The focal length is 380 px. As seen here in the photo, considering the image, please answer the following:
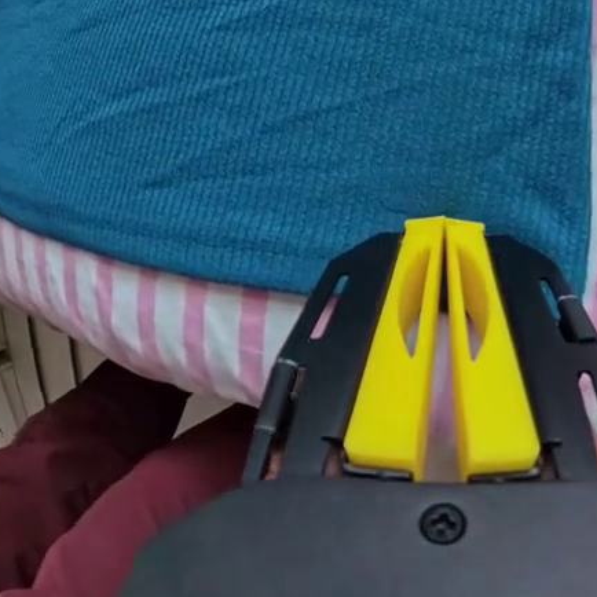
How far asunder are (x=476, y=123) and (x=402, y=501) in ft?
0.486

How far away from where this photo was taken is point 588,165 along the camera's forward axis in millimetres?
123

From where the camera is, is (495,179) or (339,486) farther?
(495,179)

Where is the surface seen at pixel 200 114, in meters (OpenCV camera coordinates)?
(-0.053, -0.085, 0.179)

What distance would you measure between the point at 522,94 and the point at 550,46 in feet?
0.091

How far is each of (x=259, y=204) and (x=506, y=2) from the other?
0.148 m

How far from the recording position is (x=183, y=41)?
175mm

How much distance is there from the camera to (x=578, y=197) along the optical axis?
128 mm

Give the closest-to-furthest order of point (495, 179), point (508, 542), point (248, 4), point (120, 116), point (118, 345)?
1. point (508, 542)
2. point (495, 179)
3. point (248, 4)
4. point (120, 116)
5. point (118, 345)

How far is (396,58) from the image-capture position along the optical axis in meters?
0.144

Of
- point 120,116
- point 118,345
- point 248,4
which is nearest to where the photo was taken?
point 248,4

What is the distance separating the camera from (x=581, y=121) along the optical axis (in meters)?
0.120

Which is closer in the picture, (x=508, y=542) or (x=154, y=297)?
(x=508, y=542)

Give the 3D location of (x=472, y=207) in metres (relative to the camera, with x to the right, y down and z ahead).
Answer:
(0.071, -0.037, 0.144)

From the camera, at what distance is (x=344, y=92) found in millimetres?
155

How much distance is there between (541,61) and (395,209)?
94mm

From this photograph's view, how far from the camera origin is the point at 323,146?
162 millimetres

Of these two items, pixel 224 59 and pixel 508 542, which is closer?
pixel 508 542

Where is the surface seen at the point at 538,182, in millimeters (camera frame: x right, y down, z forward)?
(98, -48, 133)

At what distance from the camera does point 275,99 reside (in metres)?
0.165

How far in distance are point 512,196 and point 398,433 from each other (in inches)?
4.74

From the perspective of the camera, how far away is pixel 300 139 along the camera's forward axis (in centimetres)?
16.5

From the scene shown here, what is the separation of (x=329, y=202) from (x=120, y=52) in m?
0.155
